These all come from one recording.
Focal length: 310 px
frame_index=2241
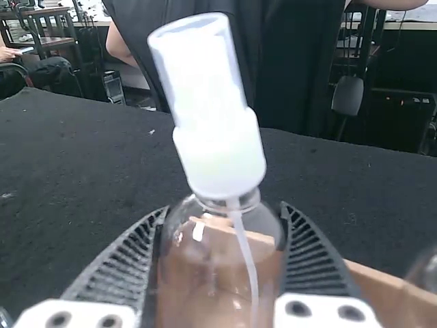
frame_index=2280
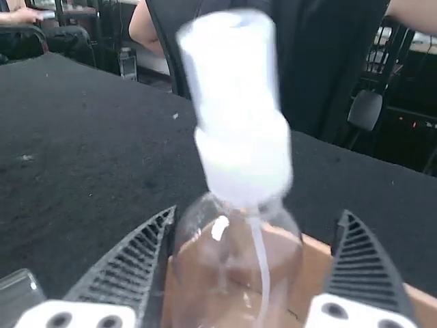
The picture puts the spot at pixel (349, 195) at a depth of 252 mm.
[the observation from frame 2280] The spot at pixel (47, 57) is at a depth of 486 mm.
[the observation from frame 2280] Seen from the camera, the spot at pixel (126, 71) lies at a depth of 1709 mm.
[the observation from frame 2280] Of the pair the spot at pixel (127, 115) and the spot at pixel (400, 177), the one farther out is the spot at pixel (127, 115).
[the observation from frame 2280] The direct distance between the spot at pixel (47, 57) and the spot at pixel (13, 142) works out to 258 mm.
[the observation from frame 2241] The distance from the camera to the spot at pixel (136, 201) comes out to 253 mm.
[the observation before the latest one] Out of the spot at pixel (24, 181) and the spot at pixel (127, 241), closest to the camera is the spot at pixel (127, 241).
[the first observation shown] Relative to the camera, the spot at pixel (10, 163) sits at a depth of 323 mm.
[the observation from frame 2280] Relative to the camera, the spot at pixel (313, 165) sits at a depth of 282 mm.
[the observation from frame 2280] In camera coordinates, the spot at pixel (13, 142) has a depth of 287 mm.
